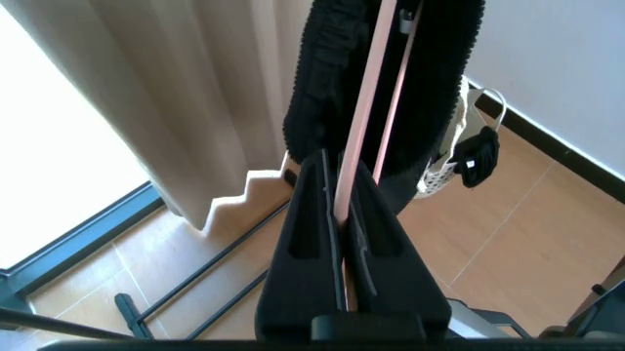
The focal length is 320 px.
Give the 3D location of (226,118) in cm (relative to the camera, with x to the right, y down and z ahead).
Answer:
(-26.1, -18.1, 99.3)

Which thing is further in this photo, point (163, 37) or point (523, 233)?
point (523, 233)

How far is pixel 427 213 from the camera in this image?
4.165 ft

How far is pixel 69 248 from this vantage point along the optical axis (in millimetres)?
1143

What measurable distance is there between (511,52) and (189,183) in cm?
137.1

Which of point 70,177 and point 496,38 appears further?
point 496,38

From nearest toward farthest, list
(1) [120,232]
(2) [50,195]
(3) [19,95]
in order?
1. (3) [19,95]
2. (2) [50,195]
3. (1) [120,232]

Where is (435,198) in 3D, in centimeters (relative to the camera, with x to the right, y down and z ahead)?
(51.4, 9.2, 130.2)

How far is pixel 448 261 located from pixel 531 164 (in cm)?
62.9

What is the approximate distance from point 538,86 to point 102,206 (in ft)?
5.913

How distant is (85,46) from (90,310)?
36.58 inches

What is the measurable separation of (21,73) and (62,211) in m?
0.535

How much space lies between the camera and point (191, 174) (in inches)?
40.96

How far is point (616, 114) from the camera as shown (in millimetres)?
1142

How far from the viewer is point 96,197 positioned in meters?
1.158

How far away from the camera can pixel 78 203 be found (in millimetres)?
1120

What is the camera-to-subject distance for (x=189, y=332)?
103.9 centimetres

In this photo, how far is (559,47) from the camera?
45.84 inches

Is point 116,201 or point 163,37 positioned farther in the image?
point 116,201

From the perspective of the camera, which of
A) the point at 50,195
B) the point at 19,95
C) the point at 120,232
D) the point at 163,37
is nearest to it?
the point at 163,37

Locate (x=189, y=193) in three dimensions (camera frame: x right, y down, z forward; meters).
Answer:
(-0.396, 0.058, 1.049)

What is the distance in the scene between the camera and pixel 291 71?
1.005 m

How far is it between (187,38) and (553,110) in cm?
141.5
